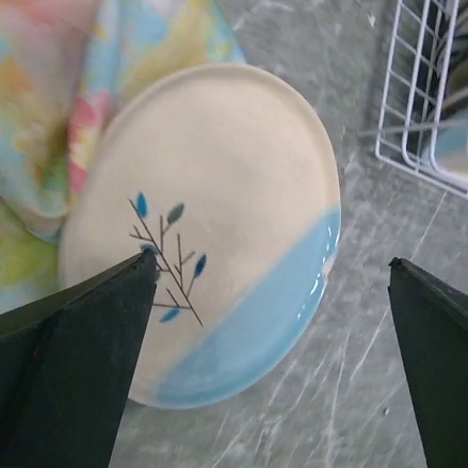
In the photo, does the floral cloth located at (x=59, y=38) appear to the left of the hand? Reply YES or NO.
YES.
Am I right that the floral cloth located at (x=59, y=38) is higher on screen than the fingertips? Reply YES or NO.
YES.
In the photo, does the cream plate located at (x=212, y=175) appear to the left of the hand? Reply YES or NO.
YES.
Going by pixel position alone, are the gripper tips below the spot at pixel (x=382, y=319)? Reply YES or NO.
NO.
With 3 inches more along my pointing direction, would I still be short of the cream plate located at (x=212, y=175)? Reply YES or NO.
YES.
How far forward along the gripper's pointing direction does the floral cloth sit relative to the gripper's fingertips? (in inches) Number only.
3
